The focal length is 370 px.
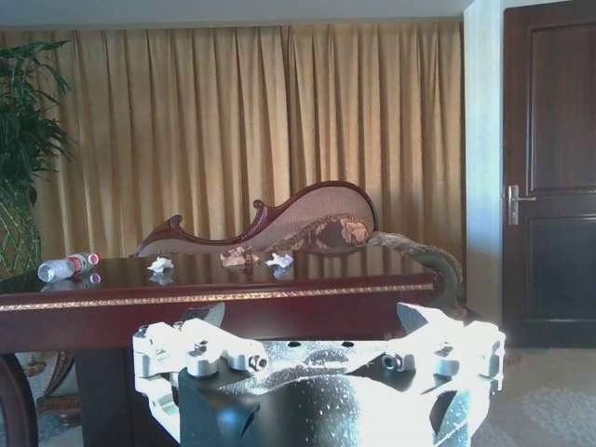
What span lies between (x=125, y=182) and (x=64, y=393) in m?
1.783

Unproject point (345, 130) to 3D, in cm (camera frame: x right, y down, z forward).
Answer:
(43.1, -79.9, 307.1)

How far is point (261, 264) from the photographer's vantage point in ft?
3.580

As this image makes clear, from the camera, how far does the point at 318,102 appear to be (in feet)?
9.967

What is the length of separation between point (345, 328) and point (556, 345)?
6.490ft

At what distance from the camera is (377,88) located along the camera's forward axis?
10.001 feet

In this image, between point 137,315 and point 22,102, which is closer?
point 137,315

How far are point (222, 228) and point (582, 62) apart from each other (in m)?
2.628

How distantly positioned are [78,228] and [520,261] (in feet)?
10.692

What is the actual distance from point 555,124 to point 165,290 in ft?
7.680

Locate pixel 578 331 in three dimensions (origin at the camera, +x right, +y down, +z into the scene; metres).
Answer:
(1.700, 0.630, 2.157)

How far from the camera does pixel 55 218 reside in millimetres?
2974

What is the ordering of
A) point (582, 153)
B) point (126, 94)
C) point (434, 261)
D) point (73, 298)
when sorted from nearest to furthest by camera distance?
point (73, 298)
point (434, 261)
point (582, 153)
point (126, 94)

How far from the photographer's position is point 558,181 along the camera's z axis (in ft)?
7.008

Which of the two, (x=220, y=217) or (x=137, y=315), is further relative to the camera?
(x=220, y=217)

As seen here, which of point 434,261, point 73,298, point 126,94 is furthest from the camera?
point 126,94

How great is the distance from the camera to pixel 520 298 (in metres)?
2.222

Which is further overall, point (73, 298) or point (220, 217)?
point (220, 217)

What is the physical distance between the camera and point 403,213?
3146mm

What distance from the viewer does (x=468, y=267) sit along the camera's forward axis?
8.918 ft

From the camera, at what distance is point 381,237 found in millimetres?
2170

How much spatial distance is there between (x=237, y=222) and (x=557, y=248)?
2.241 m

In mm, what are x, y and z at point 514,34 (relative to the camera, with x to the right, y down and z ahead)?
(1292, -1118, 2117)
